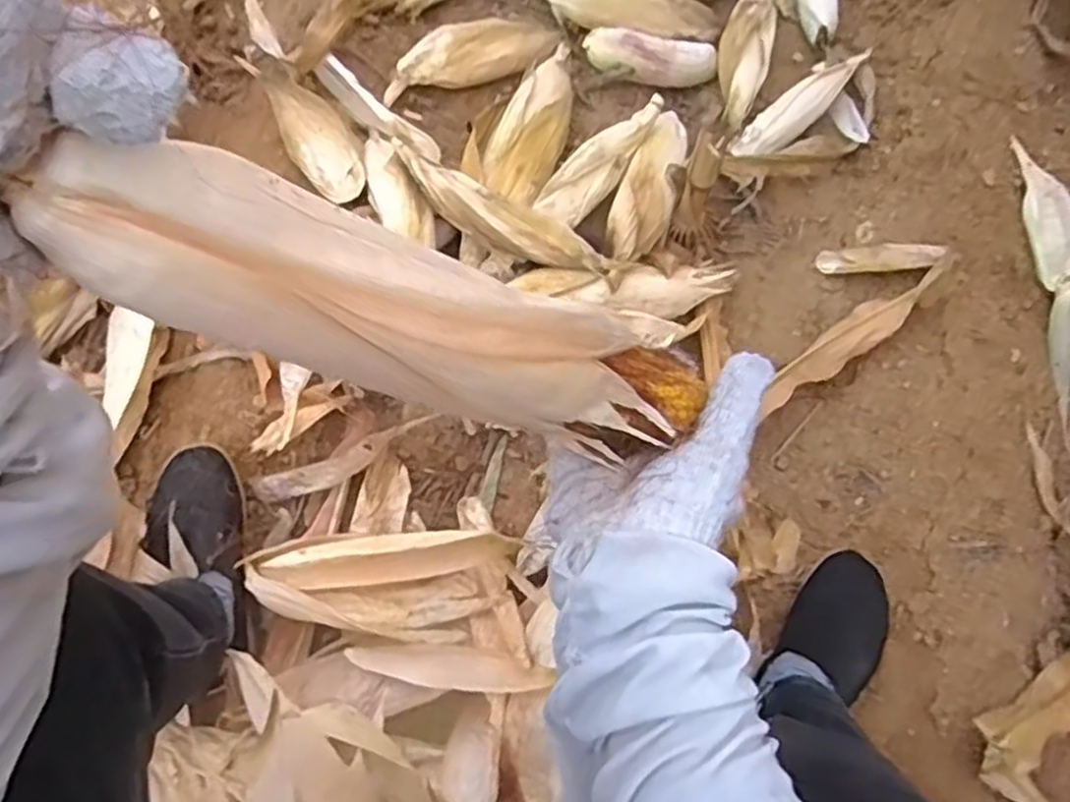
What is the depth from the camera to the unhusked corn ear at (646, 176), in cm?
91.1
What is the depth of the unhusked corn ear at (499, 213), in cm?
87.9
